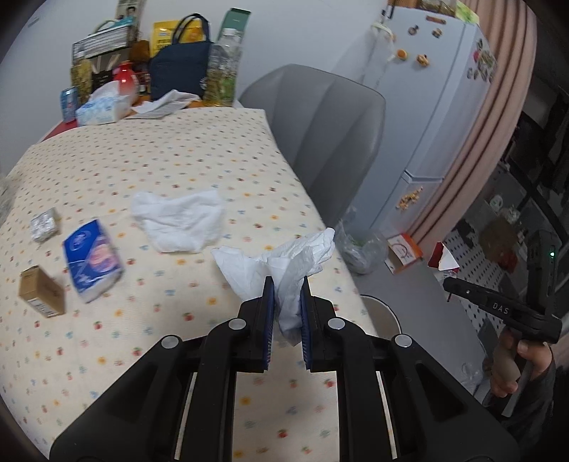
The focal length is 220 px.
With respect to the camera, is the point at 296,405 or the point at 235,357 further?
the point at 296,405

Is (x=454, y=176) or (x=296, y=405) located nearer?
(x=296, y=405)

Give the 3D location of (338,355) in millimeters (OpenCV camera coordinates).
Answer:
(18, 42, 64)

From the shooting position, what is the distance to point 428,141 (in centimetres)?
74.3

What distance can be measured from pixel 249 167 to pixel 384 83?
3.267ft

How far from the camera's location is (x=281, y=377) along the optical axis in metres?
0.141

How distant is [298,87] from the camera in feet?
1.954

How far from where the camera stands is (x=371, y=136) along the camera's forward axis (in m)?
0.480

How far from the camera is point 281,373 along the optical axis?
0.143 m

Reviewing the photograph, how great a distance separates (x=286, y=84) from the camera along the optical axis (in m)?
0.600

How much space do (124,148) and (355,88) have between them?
613 mm

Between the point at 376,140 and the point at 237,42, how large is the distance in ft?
1.468

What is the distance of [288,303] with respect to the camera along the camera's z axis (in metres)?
0.111

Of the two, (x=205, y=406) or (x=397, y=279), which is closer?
(x=205, y=406)

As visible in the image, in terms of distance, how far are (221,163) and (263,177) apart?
0.071 metres

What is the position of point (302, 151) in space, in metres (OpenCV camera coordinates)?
(0.056, -0.252, 0.662)

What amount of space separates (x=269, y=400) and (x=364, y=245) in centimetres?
99.2

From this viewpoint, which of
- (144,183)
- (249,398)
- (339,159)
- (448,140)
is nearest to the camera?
(249,398)

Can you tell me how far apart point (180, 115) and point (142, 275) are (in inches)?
16.13

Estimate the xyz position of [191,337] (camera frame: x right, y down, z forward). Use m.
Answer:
(-0.073, 0.084, 0.147)

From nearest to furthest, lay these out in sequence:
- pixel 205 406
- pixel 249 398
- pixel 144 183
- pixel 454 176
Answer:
pixel 205 406
pixel 249 398
pixel 144 183
pixel 454 176

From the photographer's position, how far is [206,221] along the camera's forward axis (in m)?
0.192

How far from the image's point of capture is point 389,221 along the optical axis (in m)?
1.109
